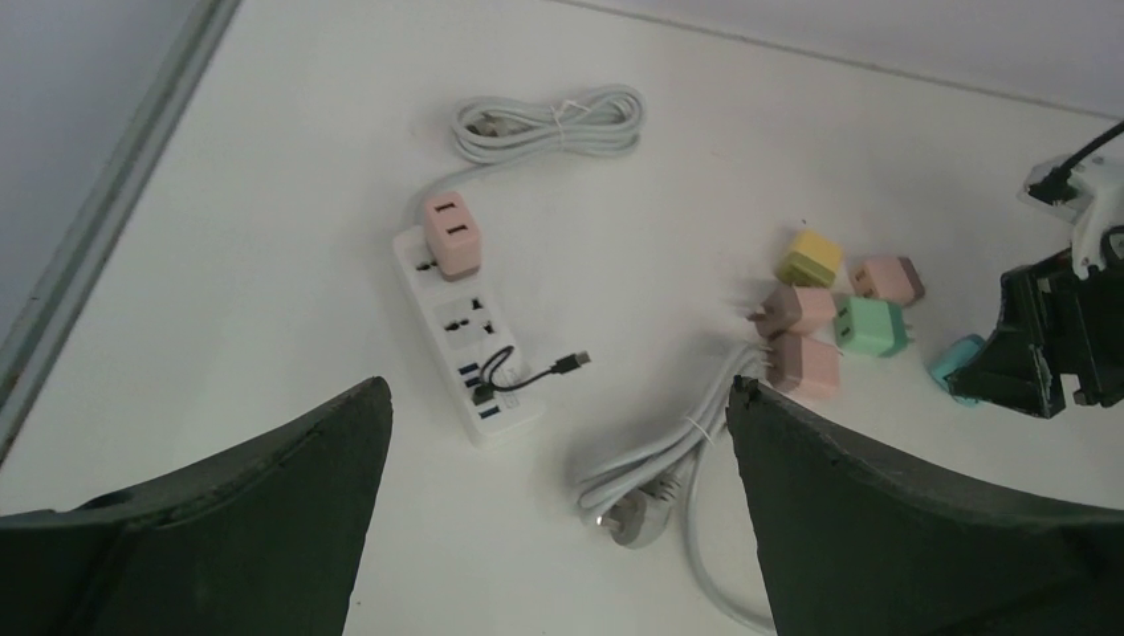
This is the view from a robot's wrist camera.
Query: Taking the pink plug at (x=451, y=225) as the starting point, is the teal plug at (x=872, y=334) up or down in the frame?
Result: down
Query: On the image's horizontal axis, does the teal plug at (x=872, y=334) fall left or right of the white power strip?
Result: right
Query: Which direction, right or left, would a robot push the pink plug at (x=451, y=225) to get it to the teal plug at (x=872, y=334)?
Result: right
